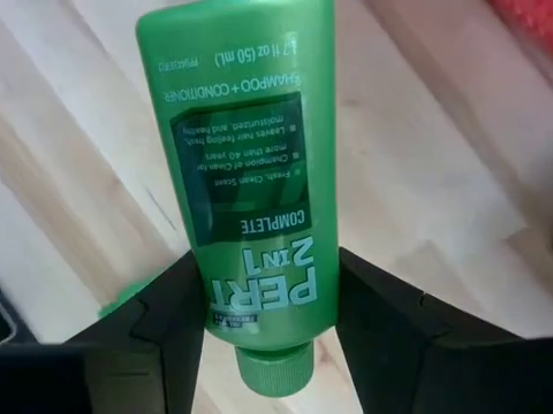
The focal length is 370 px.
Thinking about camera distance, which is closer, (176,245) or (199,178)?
(199,178)

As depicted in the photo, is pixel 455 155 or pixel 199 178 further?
pixel 455 155

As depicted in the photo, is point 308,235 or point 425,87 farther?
point 425,87

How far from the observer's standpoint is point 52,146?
242 millimetres

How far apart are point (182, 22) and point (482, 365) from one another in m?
0.071

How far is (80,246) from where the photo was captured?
0.252m

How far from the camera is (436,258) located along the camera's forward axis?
0.220 m

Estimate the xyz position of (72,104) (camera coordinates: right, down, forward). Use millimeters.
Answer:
(-135, -68, 235)

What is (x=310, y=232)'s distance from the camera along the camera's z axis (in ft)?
0.271

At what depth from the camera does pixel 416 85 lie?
0.675ft

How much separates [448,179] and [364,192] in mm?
44

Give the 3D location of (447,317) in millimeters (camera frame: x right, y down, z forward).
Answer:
(31, 20, 71)

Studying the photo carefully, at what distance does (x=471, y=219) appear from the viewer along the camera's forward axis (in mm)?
214

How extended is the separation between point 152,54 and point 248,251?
0.043 meters

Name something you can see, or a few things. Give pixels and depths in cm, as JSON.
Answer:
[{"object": "bright green mini tube", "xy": [241, 171], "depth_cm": 7.4}]

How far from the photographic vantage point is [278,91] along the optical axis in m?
0.069

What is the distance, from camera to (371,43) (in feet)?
0.673

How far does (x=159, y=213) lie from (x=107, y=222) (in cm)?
4.0
